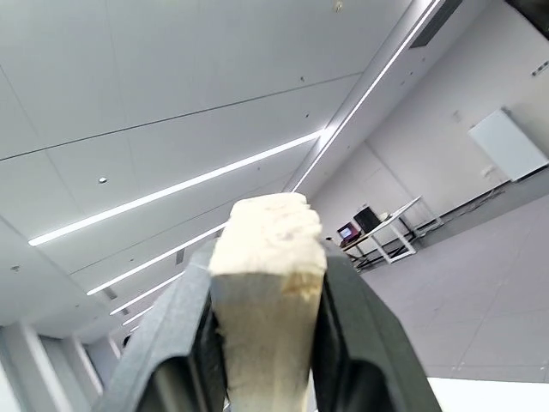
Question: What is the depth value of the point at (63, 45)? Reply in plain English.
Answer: Around 51.5 inches.

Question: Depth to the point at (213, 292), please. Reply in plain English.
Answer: Somewhere near 2.4 inches.

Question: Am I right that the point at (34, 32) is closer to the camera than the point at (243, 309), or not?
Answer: no

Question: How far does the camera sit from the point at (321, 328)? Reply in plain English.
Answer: I'd say 2.5 inches.

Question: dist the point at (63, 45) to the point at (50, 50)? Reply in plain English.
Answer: Best guess: 2.6 inches.

